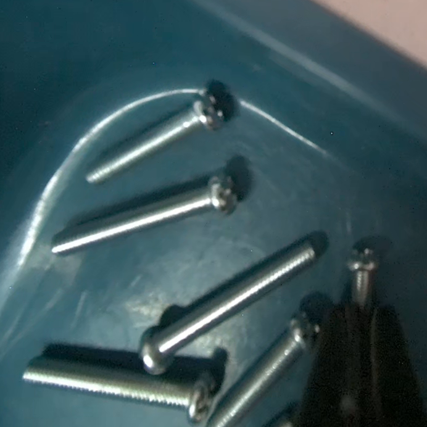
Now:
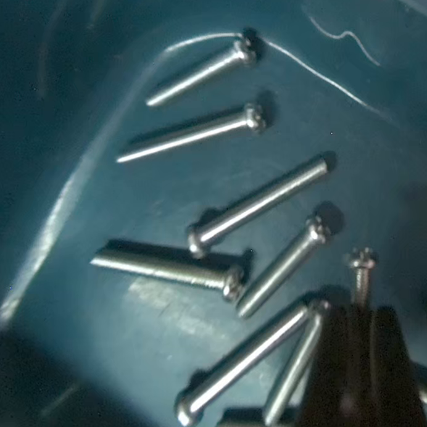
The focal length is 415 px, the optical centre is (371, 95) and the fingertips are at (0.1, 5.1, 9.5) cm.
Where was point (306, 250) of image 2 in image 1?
[290, 357]
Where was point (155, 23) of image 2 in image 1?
[94, 80]
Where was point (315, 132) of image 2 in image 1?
[300, 207]
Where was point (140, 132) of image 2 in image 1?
[82, 212]
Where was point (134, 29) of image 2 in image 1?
[68, 89]
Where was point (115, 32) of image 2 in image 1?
[42, 94]
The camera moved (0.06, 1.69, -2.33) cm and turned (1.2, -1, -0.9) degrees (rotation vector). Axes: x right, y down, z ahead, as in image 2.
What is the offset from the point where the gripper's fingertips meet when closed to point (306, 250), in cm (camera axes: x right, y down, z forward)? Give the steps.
Same point in image 1: (290, 357)
Lens distortion: small
Corrected for the turn = (290, 357) rotated by (-1.2, 1, 0.9) degrees = (292, 367)
Disparity in y = 367 - 250 = 117 px
Pixels from centre = 367 - 95 = 272 px
Depth = (focal length * move down - pixels from centre * move ahead) / disparity = (415 * 1.69 - 272 * (-2.33)) / 117 = (701.35 - (-633.76)) / 117 = 1335.11 / 117 = 11.4 cm
Right of the camera ~ -1.8 cm
Down from the camera ~ 4.0 cm
Offset = (right, down, depth) - fingertips = (-1.8, 4.0, 11.4) - (0.1, 5.1, 9.5) = (-1.9, -1.1, 1.9) cm
Between the fingers? no
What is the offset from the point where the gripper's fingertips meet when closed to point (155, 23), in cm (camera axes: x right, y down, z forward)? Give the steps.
Same point in image 1: (94, 80)
Lens distortion: small
Corrected for the turn = (94, 80) rotated by (-1.2, 1, 0.9) degrees = (105, 85)
Disparity in y = 85 - 23 = 62 px
Pixels from centre = 85 - 95 = -10 px
Depth = (focal length * move down - pixels from centre * move ahead) / disparity = (415 * 1.69 - (-10) * (-2.33)) / 62 = (701.35 - 23.3) / 62 = 678.05 / 62 = 10.9 cm
Right of the camera = (x - centre x) * depth / focal length = (155 - 371) * 10.9 / 415 = -5.7 cm
Down from the camera = (y - centre y) * depth / focal length = (23 - 95) * 10.9 / 415 = -1.9 cm
Offset = (right, down, depth) - fingertips = (-5.7, -1.9, 10.9) - (0.1, 5.1, 9.5) = (-5.8, -7.0, 1.4) cm
Between the fingers? no
